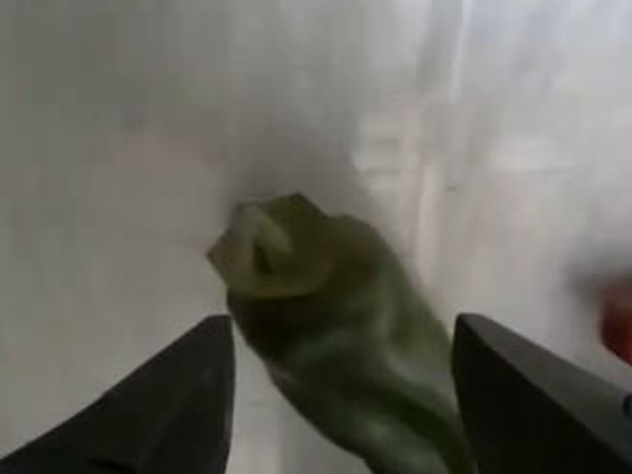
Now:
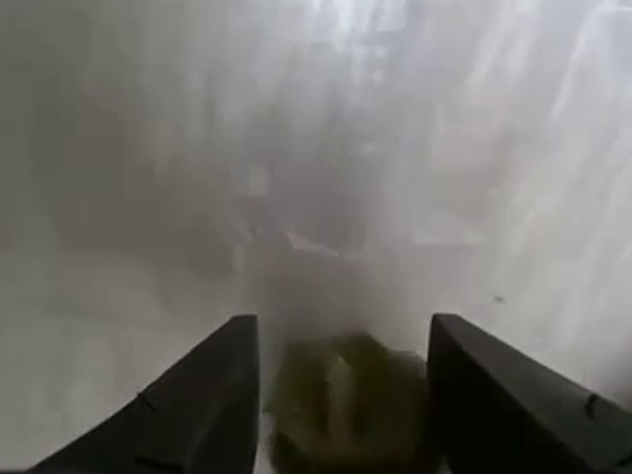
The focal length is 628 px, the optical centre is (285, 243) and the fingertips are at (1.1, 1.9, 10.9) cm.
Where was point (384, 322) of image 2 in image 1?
[331, 192]
